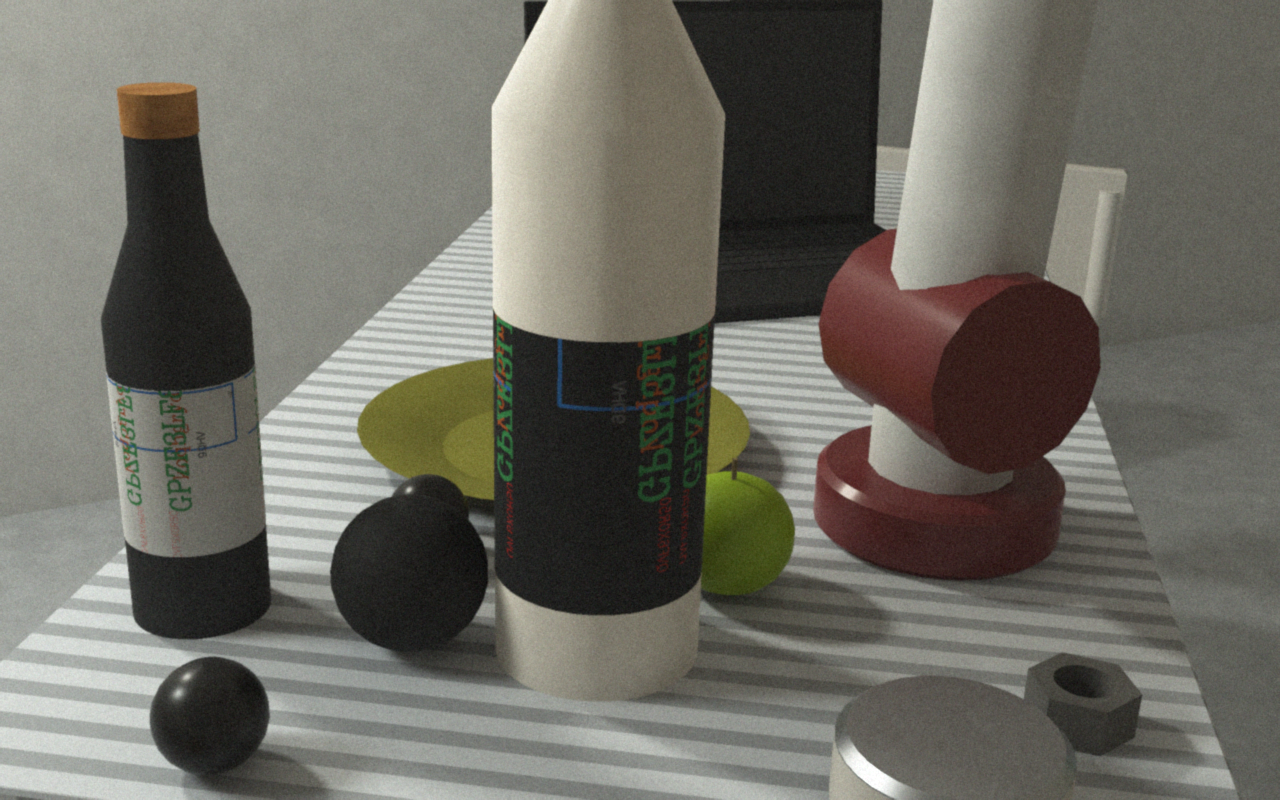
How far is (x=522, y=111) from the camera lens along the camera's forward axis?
0.522 meters

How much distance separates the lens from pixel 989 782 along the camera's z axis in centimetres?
49.3

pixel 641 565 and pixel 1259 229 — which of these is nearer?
pixel 641 565

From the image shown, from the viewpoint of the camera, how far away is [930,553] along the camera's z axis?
693 millimetres

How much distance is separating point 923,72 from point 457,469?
12.64 inches

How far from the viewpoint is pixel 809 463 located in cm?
82.6

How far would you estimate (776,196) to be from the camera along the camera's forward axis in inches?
49.89

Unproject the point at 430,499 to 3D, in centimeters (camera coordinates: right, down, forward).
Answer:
(-8.9, 4.2, 61.6)

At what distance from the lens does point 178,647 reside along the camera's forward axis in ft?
2.044

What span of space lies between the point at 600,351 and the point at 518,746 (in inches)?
6.19

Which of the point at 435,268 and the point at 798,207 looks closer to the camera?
the point at 435,268

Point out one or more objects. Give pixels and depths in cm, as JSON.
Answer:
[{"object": "ball", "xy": [209, 716], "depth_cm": 51.9}, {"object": "bottle", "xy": [182, 388], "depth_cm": 58.8}]

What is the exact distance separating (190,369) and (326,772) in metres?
0.170

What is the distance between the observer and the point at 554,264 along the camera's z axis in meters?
0.531

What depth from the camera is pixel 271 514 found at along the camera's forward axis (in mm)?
745

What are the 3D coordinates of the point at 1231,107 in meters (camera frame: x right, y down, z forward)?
(1.584, -0.783, 3.901)

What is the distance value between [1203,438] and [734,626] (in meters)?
3.025

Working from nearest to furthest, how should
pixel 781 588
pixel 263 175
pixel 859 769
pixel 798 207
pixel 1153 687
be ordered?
pixel 859 769
pixel 1153 687
pixel 781 588
pixel 798 207
pixel 263 175
